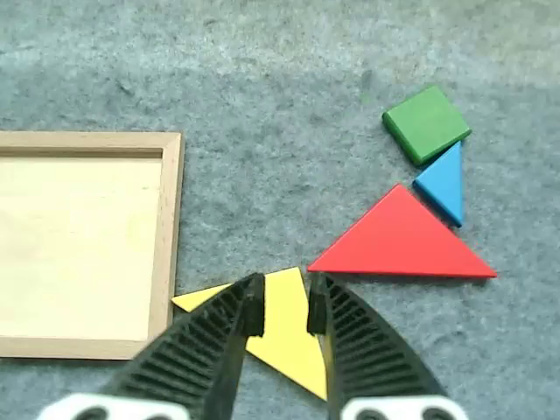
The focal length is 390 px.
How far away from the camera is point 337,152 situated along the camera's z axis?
0.223 metres

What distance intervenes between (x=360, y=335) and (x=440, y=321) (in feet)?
0.392

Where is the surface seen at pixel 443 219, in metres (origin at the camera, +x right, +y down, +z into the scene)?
(0.081, 0.005, 0.211)

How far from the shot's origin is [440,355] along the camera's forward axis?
0.638 ft

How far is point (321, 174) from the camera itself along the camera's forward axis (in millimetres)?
220

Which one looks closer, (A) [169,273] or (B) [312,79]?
(A) [169,273]

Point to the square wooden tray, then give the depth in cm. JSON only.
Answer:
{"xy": [171, 227], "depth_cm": 20.6}

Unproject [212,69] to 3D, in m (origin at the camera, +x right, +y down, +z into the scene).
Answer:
(-0.048, -0.085, 0.239)

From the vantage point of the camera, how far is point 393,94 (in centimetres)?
23.1

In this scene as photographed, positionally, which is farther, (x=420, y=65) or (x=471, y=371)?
(x=420, y=65)

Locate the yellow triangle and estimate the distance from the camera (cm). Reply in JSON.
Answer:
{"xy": [283, 349], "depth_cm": 19.1}

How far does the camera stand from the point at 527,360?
19.2 centimetres

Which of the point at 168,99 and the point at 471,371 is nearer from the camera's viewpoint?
the point at 471,371

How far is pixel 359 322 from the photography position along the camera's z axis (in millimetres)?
101

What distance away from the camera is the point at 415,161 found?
0.215 meters

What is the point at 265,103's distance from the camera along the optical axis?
232 mm

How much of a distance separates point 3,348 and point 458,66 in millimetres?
290

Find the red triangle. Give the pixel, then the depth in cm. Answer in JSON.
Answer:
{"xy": [402, 245], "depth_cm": 19.9}

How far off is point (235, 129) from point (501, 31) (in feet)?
0.564

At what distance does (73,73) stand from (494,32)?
25.7cm
